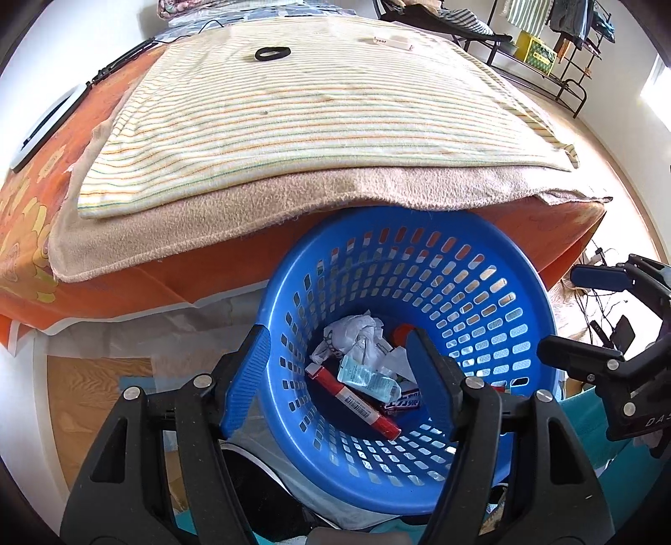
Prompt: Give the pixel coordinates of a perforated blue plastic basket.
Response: (474, 302)

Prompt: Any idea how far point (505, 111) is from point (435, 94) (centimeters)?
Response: That's roughly 11.4 centimetres.

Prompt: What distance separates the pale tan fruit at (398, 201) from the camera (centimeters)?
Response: This image doesn't seem to have a pale tan fruit in it.

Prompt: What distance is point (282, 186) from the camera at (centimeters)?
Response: I'd say 12.6 centimetres.

